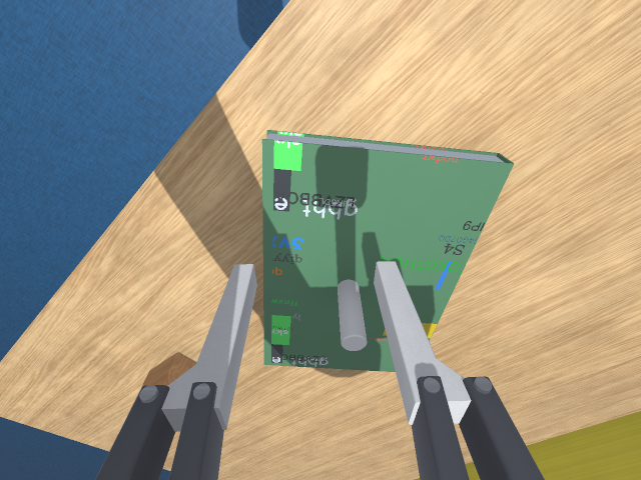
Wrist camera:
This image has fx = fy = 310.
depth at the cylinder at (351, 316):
0.227 m
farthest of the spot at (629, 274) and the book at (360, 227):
The spot at (629, 274)
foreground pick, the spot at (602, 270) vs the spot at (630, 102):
The spot at (630, 102)
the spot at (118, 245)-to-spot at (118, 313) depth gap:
0.049 m
